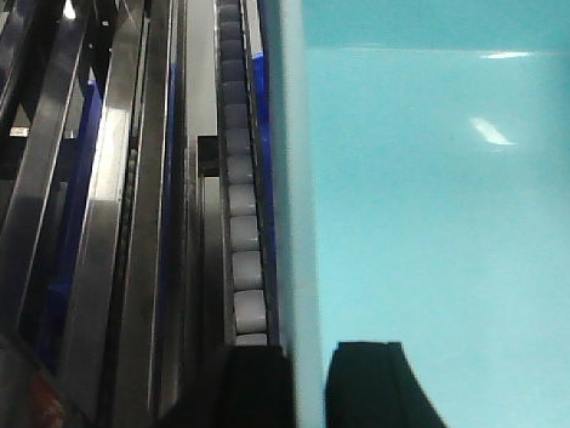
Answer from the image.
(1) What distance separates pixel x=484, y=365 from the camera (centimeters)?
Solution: around 20.0 cm
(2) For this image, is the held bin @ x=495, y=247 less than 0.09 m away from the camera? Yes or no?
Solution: no
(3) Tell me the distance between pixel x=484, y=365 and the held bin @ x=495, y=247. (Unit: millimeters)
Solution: around 40 mm
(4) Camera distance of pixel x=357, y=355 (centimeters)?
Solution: around 9.9 cm
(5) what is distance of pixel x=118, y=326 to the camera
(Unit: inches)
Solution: around 16.3 in
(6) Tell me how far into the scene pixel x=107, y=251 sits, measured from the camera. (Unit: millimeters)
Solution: around 453 mm
